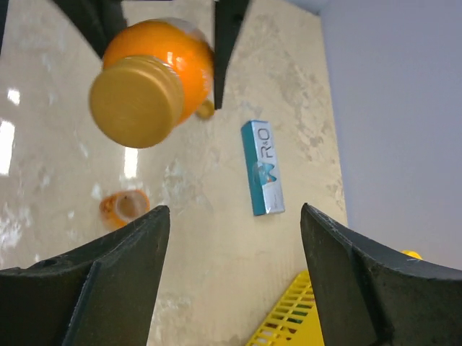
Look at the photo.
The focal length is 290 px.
is the gripper right of the blue-and-white box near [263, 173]
(Y/N) N
Right or left: which way to slide the gripper toward the bottle cap near [137, 96]? Left
Robot self-check: advance 0.067 m in gripper direction; still short of the bottle cap near [137, 96]? (Y/N) N
What's the depth of the blue-and-white box in this frame? No need to be exact. 0.55 m
